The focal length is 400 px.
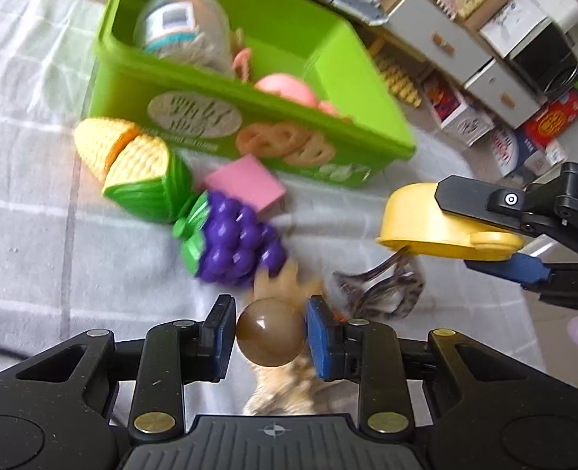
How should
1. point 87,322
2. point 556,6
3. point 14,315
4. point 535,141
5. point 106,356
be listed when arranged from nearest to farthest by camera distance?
point 106,356
point 14,315
point 87,322
point 556,6
point 535,141

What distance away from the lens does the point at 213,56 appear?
215 mm

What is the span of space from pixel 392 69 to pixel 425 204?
4.701 ft

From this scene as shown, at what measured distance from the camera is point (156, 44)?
20.3cm

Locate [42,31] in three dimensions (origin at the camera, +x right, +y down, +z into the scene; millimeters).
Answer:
(-186, -152, 227)

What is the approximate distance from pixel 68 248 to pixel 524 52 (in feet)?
5.143

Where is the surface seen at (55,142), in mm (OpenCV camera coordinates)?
(-137, -53, 199)

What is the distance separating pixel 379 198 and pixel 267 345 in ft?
0.830

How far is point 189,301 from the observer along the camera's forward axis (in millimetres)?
204

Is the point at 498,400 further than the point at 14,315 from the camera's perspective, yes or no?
No

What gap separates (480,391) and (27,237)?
19.8 cm

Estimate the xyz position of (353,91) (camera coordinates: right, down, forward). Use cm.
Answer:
(6.5, -14.2, 37.3)

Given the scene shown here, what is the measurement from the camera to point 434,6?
1.036m

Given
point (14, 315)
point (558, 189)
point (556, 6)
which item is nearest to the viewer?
point (558, 189)

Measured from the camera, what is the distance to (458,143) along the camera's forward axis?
1.577 meters

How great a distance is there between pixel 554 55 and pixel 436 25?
580 mm

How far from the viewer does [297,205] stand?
11.33 inches

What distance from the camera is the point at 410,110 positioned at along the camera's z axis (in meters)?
1.416

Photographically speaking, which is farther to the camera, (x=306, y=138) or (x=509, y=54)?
(x=509, y=54)

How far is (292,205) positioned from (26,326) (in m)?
0.193

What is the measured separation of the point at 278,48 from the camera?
1.333 feet

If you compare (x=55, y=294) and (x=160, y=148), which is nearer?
(x=55, y=294)

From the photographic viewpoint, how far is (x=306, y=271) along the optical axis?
25.8 centimetres
